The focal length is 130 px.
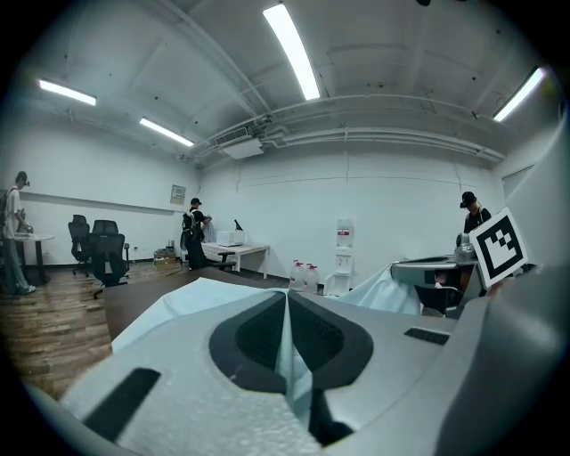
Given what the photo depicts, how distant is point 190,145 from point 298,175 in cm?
241.5

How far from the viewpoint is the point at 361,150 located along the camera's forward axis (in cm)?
219.0

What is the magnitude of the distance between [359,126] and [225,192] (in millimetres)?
3323

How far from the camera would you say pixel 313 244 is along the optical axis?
2480 mm

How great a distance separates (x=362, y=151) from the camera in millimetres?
2184

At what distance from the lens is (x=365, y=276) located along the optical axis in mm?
2083

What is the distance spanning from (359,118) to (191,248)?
3.519 m

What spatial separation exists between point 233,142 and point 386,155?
9.939 ft

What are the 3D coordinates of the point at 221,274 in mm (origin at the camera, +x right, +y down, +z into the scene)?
(-458, 359, 894)

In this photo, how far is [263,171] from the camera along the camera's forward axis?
297.9 centimetres

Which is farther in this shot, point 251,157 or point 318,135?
point 251,157

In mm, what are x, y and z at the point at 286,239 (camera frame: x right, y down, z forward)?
(40, 272, 2691)

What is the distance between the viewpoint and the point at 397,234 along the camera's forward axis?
1.913 meters

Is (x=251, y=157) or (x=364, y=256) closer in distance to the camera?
(x=364, y=256)

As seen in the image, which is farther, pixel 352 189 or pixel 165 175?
pixel 165 175

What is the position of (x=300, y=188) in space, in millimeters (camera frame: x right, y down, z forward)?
(325, -749, 2623)

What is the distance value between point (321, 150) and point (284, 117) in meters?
0.982

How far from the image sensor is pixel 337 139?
6.589 feet

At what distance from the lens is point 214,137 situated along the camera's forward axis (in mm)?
2434

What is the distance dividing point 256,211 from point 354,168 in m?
2.231

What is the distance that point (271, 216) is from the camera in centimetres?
284.4
